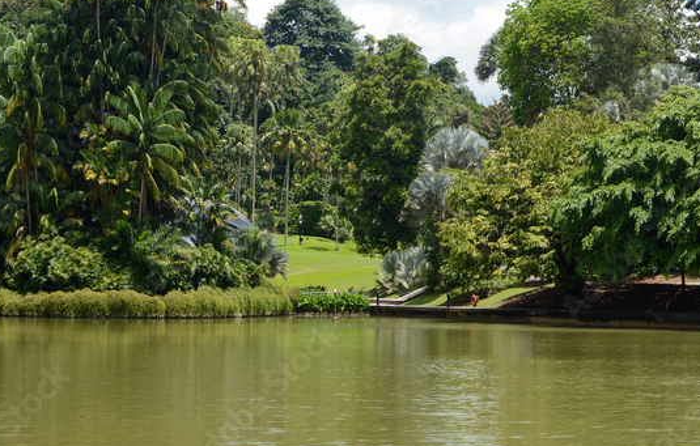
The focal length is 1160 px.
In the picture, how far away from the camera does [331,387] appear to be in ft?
72.5

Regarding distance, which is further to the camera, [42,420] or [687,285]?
[687,285]

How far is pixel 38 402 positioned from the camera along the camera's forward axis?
18766 millimetres

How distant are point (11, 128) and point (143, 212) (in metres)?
6.86

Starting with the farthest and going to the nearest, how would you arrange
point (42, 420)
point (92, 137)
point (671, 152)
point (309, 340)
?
1. point (92, 137)
2. point (671, 152)
3. point (309, 340)
4. point (42, 420)

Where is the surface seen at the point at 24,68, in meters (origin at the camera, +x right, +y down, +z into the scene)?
(-14.44, -6.84, 50.94)

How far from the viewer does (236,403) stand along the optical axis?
1926 cm

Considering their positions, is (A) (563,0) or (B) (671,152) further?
(A) (563,0)

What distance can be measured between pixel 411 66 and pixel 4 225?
2634cm

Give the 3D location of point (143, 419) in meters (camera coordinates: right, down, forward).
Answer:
(-3.04, 2.88, 16.98)

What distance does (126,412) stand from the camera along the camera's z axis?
1767cm

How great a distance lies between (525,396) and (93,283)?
30.7 metres

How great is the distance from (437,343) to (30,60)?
25.6m

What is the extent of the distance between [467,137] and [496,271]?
12094 millimetres

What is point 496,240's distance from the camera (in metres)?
49.8

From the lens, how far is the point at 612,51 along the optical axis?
6897cm

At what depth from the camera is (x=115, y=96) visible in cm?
5415

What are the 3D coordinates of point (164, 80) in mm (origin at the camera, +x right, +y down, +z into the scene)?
(-9020, -6924, 55925)

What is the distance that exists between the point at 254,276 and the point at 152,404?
1315 inches

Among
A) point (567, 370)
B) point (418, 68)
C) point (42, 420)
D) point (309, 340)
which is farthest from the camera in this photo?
point (418, 68)

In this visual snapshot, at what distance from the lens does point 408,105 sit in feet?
218

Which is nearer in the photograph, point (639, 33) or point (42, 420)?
point (42, 420)

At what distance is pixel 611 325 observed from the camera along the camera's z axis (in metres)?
45.0
